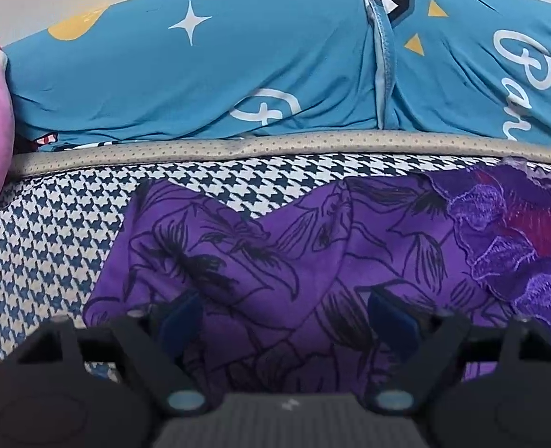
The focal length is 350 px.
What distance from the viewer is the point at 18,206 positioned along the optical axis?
1.095 feet

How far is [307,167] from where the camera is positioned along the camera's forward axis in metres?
0.336

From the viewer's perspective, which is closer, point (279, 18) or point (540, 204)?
point (540, 204)

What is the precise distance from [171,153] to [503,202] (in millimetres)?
329

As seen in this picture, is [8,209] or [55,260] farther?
[8,209]

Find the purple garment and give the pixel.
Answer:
[282, 247]

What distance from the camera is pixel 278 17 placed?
314mm

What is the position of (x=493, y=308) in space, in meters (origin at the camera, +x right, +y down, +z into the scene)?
(0.148, 0.059, 0.204)

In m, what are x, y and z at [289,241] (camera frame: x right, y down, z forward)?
(0.010, 0.013, 0.257)

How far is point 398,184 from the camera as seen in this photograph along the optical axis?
0.270m

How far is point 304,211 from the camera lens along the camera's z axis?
269 mm

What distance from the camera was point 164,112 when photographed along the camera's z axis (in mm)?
379

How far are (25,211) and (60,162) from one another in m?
0.083

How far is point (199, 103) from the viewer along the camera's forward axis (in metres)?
0.366

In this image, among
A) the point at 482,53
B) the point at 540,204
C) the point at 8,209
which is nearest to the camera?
the point at 540,204

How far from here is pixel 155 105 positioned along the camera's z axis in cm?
37.7

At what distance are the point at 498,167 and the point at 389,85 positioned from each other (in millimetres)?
133

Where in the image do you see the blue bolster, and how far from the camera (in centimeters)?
(235, 63), 34.2 centimeters

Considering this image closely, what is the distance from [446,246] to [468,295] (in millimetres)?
39
